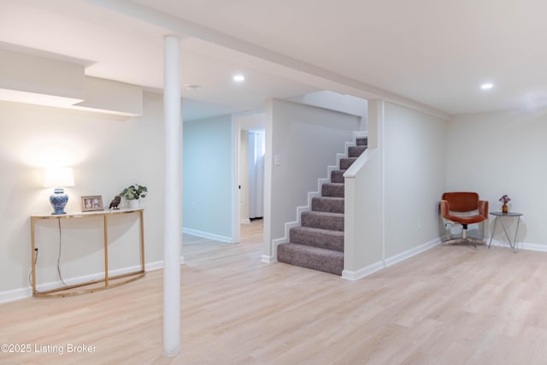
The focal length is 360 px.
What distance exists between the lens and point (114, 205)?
13.1 ft

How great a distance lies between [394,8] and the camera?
214 cm

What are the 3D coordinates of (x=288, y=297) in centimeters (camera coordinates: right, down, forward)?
(15, 112, 351)

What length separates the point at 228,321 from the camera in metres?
2.94

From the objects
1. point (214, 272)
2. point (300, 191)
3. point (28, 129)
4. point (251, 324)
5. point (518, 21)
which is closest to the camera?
point (518, 21)

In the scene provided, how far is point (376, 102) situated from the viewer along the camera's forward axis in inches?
173

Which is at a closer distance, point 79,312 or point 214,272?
point 79,312

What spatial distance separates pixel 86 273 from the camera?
12.9 feet

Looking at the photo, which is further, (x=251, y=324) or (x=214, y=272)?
(x=214, y=272)

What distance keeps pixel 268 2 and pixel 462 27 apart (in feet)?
4.43

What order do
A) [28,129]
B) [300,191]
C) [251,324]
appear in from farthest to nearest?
[300,191] → [28,129] → [251,324]

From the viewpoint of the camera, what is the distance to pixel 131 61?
315 centimetres

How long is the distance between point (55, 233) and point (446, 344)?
3.70 meters

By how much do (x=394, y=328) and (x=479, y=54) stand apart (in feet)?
7.72

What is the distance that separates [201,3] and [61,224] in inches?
111

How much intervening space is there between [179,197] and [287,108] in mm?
2977

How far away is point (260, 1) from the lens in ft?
6.77

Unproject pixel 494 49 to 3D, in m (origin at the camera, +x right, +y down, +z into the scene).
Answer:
(1.76, -1.06, 2.88)

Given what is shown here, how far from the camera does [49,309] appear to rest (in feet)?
10.4

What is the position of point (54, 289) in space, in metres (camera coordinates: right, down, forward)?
(-2.21, 1.08, 3.64)

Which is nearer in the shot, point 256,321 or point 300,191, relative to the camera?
point 256,321

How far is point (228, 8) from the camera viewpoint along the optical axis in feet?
7.06

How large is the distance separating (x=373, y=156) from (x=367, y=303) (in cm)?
178
